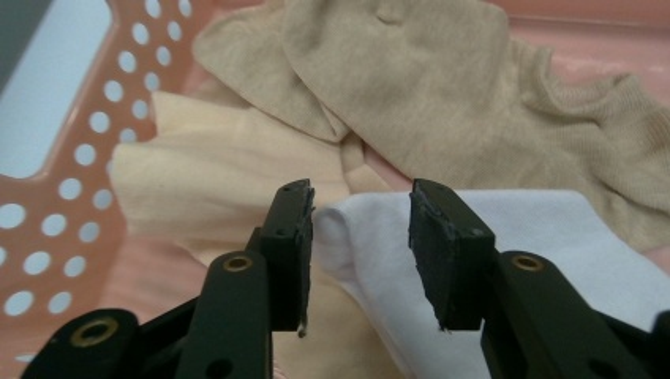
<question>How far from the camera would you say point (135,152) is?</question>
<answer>11.3 cm.</answer>
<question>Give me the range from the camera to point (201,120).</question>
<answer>14.5 cm.</answer>
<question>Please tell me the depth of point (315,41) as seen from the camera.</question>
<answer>14.5 cm.</answer>
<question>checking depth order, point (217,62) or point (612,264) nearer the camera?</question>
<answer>Point (612,264).</answer>
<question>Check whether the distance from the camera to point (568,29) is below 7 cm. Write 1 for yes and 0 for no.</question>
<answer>0</answer>
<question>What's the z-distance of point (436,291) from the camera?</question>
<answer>8.0 cm.</answer>
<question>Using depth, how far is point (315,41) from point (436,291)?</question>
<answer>11.2 cm.</answer>
